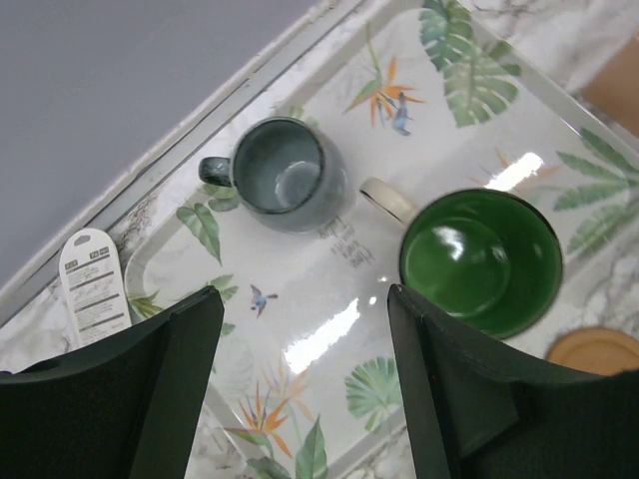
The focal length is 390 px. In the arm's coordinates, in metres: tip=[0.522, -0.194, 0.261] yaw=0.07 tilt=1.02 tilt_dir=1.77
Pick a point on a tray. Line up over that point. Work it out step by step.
Tray: pixel (300, 289)
Spot straight below the gripper: (363, 296)
Error right in the picture ≈ -0.063 m
Error up in the picture ≈ 0.006 m
Picture right, in the arm's axes = (cos(yaw), sin(yaw)) = (cos(0.07), sin(0.07)) = (0.998, 0.070)
Picture up, in the arm's axes = (-sin(yaw), cos(yaw)) = (-0.070, 0.998)
Move = error right × picture right + error up × picture up = -0.063 × (0.998, 0.070) + 0.006 × (-0.070, 0.998) = (-0.063, 0.002) m
Goal = tip + move = (0.522, -0.194) + (-0.063, 0.002) = (0.459, -0.192) m
Distance to move = √((-0.063)² + 0.002²) = 0.063 m
Lined up before moving (within 0.02 m)? 0.063 ≥ 0.02, so no
